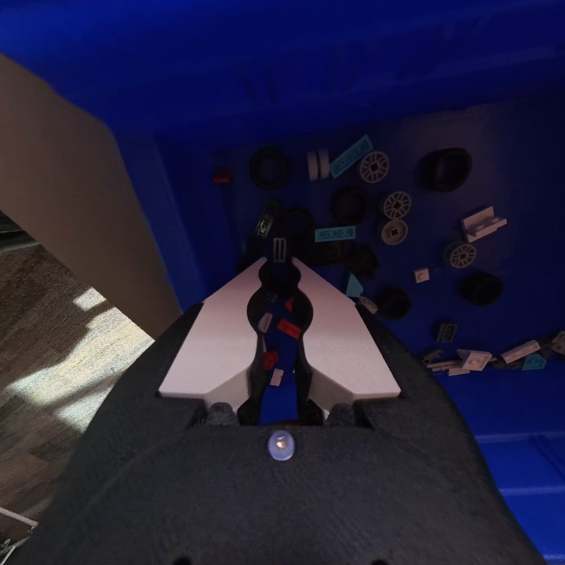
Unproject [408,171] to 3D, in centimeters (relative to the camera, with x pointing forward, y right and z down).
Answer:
(13.1, 7.0, -6.1)

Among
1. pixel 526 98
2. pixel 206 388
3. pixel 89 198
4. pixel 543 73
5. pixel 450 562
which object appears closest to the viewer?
pixel 450 562

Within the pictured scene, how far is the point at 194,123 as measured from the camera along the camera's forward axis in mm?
86

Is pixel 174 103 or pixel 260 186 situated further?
pixel 260 186

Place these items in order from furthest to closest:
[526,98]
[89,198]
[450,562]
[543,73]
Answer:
[89,198]
[526,98]
[543,73]
[450,562]

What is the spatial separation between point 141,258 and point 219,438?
0.143 m

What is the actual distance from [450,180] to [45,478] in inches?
112.46

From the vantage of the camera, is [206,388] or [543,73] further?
[543,73]

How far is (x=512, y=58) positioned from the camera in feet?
0.237

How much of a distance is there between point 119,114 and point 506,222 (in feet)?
0.648

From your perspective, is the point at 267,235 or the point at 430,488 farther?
the point at 267,235

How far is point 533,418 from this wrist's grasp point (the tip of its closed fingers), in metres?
0.200

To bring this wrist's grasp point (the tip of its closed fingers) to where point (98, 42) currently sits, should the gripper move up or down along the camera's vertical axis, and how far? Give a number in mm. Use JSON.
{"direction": "up", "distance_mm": 30}

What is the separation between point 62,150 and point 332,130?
148 millimetres

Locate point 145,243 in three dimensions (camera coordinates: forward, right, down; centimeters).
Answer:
(15.4, -8.9, -2.5)

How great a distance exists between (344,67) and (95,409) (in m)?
1.981

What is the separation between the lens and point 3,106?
12.3 centimetres

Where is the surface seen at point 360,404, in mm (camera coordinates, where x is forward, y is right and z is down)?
(63, 21, 33)

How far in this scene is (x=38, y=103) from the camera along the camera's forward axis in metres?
0.122

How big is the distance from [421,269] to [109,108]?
0.171 metres

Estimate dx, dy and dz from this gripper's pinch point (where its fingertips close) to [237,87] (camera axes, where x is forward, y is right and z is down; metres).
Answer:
(-0.087, -0.011, -0.040)

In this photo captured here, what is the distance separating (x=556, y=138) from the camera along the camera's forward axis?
0.123m

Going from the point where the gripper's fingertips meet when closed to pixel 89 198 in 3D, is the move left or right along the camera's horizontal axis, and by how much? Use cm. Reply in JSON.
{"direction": "left", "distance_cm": 11.4}

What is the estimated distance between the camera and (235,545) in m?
0.038

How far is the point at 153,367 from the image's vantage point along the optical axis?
0.230 ft

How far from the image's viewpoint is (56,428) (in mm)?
1512

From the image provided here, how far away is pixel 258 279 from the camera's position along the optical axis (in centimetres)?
11.0
